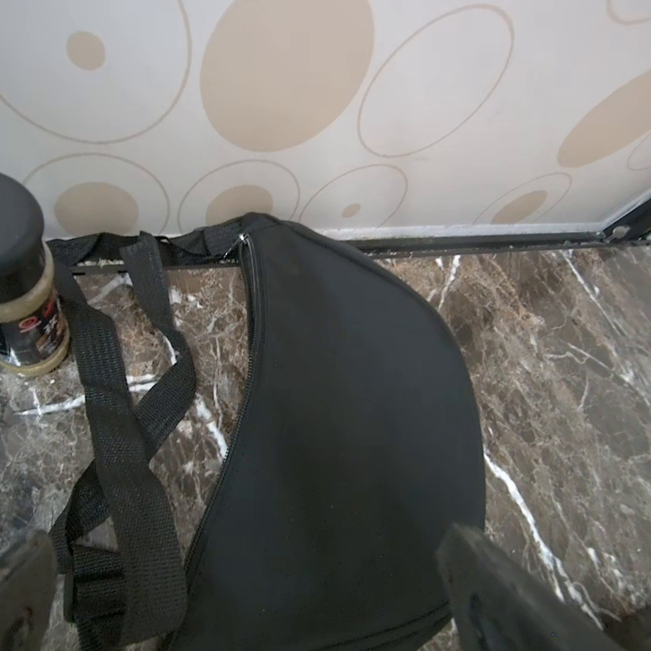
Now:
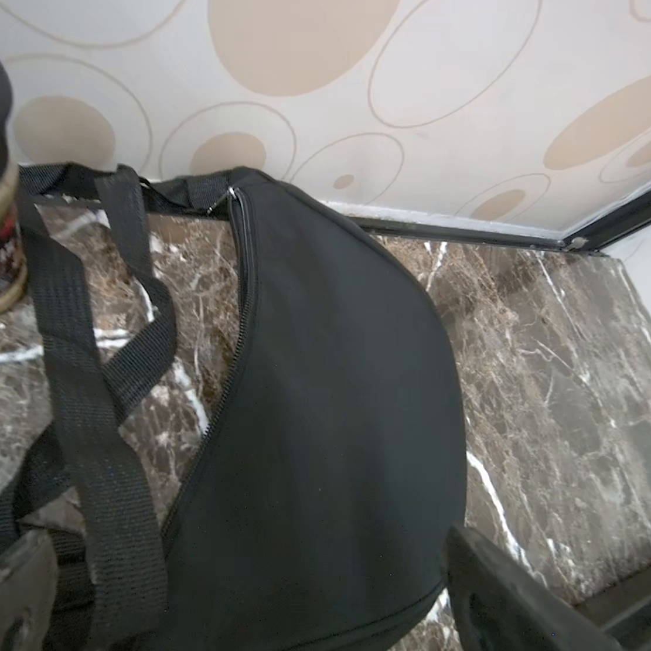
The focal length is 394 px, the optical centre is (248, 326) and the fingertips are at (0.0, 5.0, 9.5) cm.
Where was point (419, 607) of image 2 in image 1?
[437, 616]
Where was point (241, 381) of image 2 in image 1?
[252, 410]
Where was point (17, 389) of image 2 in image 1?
[67, 433]
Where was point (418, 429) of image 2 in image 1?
[430, 444]
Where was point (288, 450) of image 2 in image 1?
[300, 471]
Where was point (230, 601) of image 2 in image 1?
[252, 609]
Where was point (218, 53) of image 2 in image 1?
[215, 127]
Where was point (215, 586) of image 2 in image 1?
[238, 596]
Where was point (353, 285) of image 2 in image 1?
[358, 311]
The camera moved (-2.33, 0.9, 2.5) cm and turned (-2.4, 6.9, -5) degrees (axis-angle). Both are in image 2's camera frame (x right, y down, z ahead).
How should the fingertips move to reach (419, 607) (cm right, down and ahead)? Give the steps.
In image 1: (437, 616)
Lens distortion: small
With the camera's turn undone = (437, 616) rotated by (2.4, -6.9, 5) degrees = (354, 592)
Parallax in x = 354 - 419 = -65 px
Pixels from centre = 354 - 248 = 106 px
Depth = (focal length * move right - pixels from centre * move ahead) / parallax = (394 * (-2.33) - 106 * 2.5) / (-65) = (-918.02 - 265) / (-65) = -1183.02 / (-65) = 18.2 cm
Right of the camera ~ 8.0 cm
Down from the camera ~ 12.2 cm
From the fingertips = (right, down, depth) - fingertips = (8.0, 12.2, 18.2) - (0.0, 5.0, 9.5) = (8.0, 7.2, 8.7) cm
Would closing now pinch that exact spot? no
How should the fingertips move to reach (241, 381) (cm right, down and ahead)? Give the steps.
In image 1: (252, 410)
Lens distortion: small
With the camera's turn undone = (252, 410) rotated by (2.4, -6.9, 5) degrees = (198, 391)
Parallax in x = 198 - 241 = -43 px
Pixels from centre = 198 - 248 = -50 px
Depth = (focal length * move right - pixels from centre * move ahead) / parallax = (394 * (-2.33) - (-50) * 2.5) / (-43) = (-918.02 - (-125)) / (-43) = -793.02 / (-43) = 18.4 cm
Right of the camera ~ -0.3 cm
Down from the camera ~ 2.4 cm
From the fingertips = (right, down, depth) - fingertips = (-0.3, 2.4, 18.4) - (0.0, 5.0, 9.5) = (-0.3, -2.6, 8.9) cm
Would closing now pinch that exact spot? no
